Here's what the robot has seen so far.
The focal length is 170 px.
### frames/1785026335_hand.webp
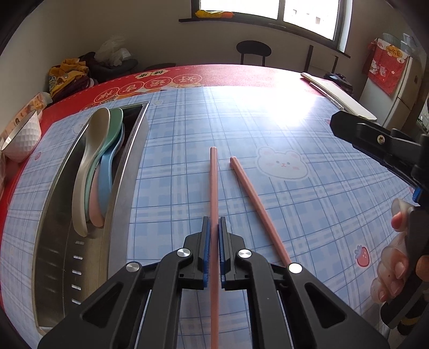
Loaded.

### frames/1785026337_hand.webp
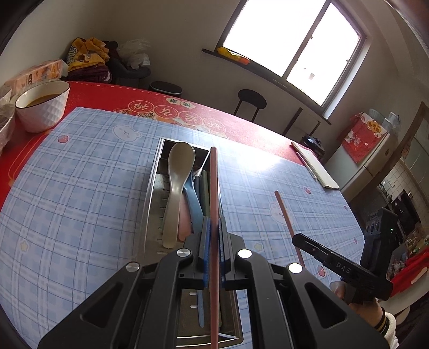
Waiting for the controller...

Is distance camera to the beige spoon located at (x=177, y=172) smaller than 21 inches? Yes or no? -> yes
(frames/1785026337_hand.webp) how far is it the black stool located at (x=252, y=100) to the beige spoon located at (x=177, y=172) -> 46.9 inches
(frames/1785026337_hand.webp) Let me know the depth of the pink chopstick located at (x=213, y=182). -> 5.8 inches
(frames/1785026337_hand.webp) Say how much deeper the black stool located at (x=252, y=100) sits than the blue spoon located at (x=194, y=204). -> 38.0 inches
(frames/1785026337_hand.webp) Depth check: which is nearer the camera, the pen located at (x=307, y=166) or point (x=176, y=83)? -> the pen located at (x=307, y=166)
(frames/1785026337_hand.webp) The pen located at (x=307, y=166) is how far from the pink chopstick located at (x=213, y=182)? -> 21.7 inches
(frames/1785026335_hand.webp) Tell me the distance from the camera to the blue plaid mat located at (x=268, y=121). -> 9.3 inches
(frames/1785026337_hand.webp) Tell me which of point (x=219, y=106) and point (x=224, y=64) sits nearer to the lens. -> point (x=224, y=64)
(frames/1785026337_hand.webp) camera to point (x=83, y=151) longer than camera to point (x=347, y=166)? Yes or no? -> no
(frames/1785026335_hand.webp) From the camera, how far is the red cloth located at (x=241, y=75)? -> 14.6 inches
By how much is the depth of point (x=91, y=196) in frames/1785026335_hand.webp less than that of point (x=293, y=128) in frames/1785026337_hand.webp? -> 54.3 inches
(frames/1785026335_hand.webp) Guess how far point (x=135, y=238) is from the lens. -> 5.0 inches
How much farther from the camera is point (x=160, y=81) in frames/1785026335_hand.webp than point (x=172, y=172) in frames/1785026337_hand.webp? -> 4.7 inches
